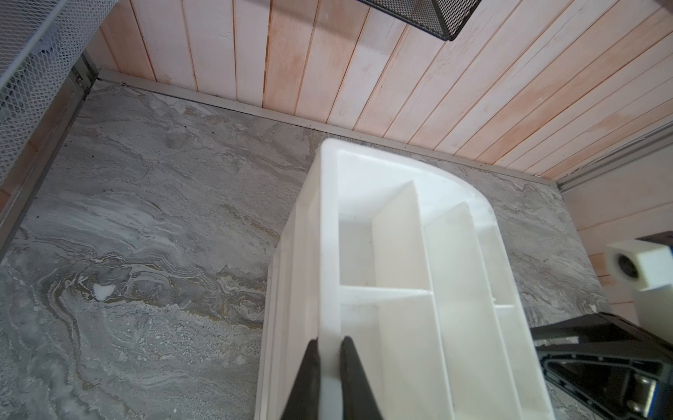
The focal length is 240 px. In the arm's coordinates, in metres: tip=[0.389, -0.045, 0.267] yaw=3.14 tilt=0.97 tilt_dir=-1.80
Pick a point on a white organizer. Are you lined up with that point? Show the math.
White organizer: at (435, 342)
Spot straight below the gripper: (271, 343)
Gap right in the picture: about 0.066 m
Gap up in the picture: about 0.001 m
Picture right, in the arm's axes = (cos(yaw), sin(yaw)) = (cos(3.14), sin(3.14)) = (-1.000, 0.002)
Picture up, in the arm's axes = (-sin(yaw), cos(yaw)) = (-0.002, -1.000)
Move = gap right * picture right + gap up * picture up = 0.066 * (-1.000, 0.002) + 0.001 * (-0.002, -1.000) = (-0.066, -0.001) m
New position = tip + move = (0.389, -0.045) + (-0.066, -0.001) = (0.323, -0.046) m
Distance to move = sqrt((-0.066)^2 + (-0.001)^2) = 0.066 m
Lined up (within 0.02 m)? 0.066 >= 0.02, so no
